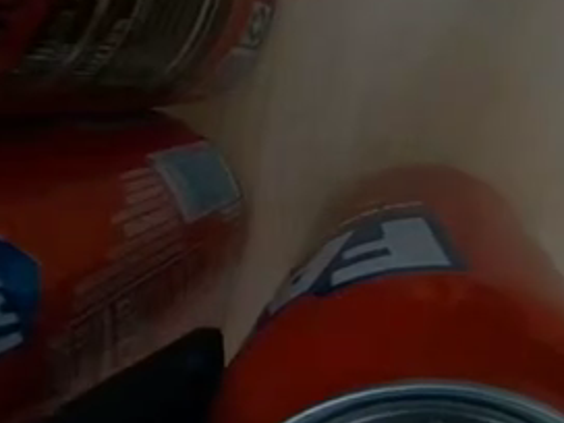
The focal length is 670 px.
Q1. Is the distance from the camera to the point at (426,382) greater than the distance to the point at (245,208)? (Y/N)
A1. N

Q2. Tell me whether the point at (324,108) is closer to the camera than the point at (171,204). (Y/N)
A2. N

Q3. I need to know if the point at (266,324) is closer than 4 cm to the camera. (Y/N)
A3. N

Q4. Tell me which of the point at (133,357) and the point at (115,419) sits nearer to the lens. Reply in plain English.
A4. Closer: the point at (115,419)

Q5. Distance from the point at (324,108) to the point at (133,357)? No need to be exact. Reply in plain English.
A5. It comes to 9 cm.

